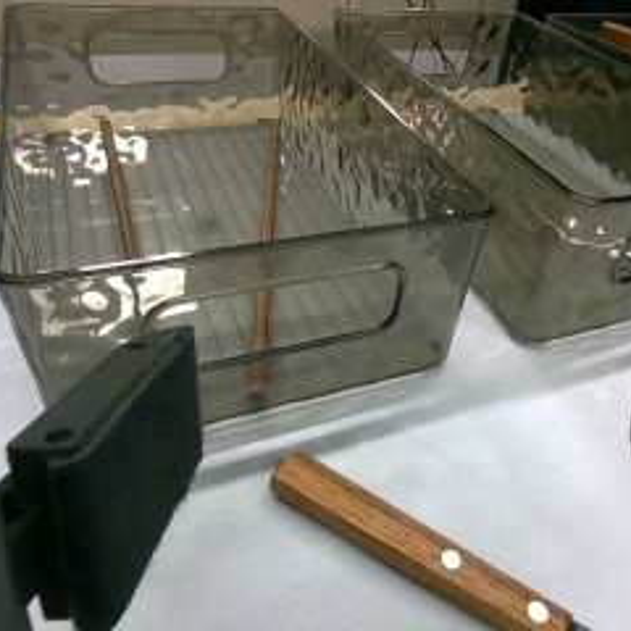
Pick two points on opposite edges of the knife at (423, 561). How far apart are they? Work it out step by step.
True size ≈ 1.5 cm
Endpoints: (412, 581), (439, 535)
Size in the image = √((439 − 412)² + (581 − 535)²) = 53 px
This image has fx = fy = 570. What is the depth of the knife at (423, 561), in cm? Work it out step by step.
Depth = focal length × true size / size in the image = 570 × 1.5 / 53 = 16.1 cm
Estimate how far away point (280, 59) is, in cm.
38.1
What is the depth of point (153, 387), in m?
0.08
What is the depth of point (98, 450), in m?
0.06
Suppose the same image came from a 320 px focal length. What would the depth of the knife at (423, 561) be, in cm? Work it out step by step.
Depth = focal length × true size / size in the image = 320 × 1.5 / 53 = 9.1 cm
